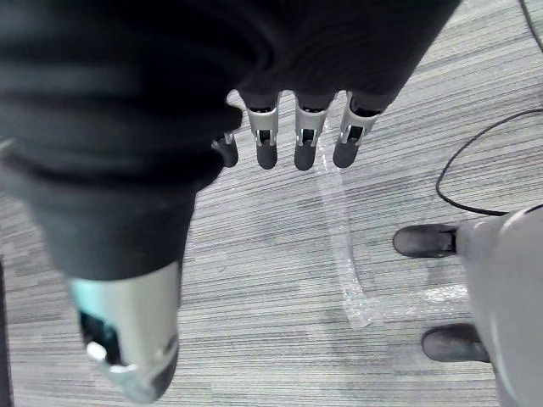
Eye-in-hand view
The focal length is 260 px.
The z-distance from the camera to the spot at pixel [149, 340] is 2.9 in.
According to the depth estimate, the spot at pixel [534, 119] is 20.8 in from the camera.
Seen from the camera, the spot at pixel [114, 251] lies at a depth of 2.4 in.
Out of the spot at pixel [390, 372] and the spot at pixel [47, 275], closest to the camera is the spot at pixel [390, 372].
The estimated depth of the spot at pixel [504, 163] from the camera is 21.3 in.
